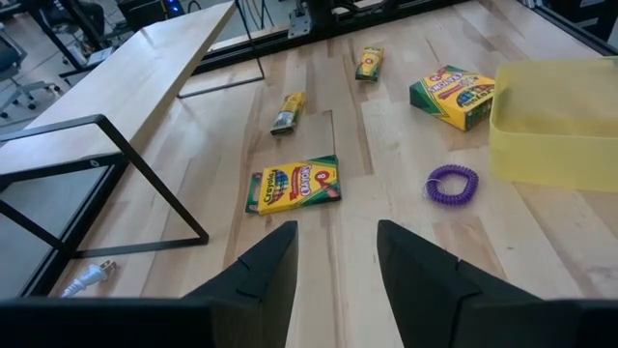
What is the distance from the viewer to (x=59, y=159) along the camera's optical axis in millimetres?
283

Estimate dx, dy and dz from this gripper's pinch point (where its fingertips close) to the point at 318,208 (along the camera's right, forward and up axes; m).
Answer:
(-0.003, 0.247, -0.017)

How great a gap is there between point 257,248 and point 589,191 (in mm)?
335

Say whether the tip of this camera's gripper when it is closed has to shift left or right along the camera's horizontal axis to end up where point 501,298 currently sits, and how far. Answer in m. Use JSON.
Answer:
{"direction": "right", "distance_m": 0.026}

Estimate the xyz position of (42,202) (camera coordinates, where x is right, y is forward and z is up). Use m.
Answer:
(-0.413, 0.474, -0.039)

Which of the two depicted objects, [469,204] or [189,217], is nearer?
[469,204]

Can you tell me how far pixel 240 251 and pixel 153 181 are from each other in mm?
117

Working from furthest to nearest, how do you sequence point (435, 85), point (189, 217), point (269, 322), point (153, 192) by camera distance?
point (153, 192) → point (435, 85) → point (189, 217) → point (269, 322)

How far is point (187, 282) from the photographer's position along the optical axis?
1.086 ft

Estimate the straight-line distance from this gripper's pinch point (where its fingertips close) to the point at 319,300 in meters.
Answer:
0.194

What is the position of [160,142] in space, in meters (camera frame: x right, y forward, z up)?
(-0.273, 0.563, 0.062)

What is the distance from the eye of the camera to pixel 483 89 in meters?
0.382

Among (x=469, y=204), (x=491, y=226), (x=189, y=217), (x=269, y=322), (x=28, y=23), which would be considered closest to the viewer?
(x=269, y=322)

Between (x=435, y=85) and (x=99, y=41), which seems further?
(x=99, y=41)

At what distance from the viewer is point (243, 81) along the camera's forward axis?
648 mm

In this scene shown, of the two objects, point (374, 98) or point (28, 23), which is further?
point (28, 23)

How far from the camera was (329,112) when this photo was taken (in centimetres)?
48.6

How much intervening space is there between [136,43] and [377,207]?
1.580ft

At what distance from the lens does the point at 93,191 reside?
470 mm

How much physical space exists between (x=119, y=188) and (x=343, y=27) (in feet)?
1.776

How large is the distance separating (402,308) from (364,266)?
0.212 metres

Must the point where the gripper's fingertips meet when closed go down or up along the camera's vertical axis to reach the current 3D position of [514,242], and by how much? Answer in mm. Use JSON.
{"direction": "down", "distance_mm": 38}

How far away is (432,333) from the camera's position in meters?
0.070

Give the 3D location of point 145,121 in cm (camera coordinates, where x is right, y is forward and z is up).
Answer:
(-15.7, 29.3, 5.2)

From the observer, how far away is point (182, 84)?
0.356 meters

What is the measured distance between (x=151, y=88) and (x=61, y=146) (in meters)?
0.106

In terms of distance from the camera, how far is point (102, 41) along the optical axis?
12.188 feet
